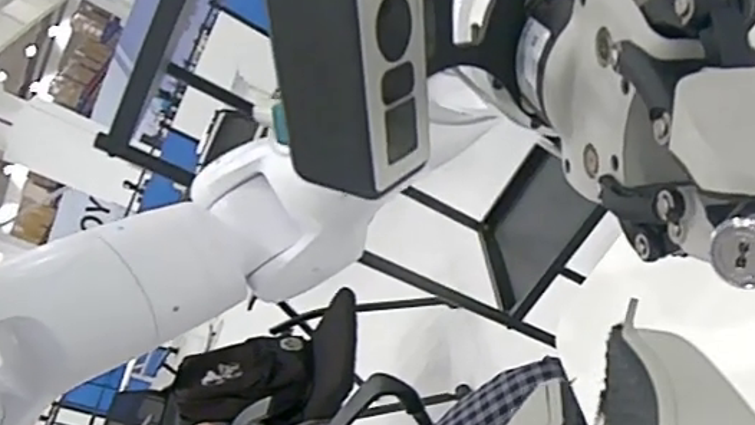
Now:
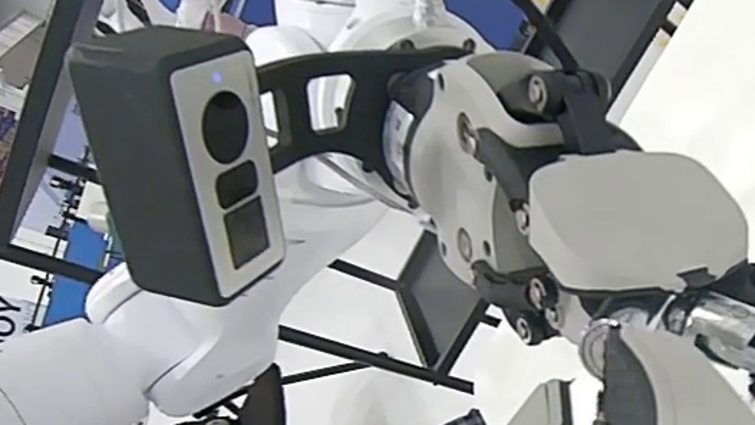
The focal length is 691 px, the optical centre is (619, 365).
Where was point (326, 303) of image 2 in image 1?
[407, 236]
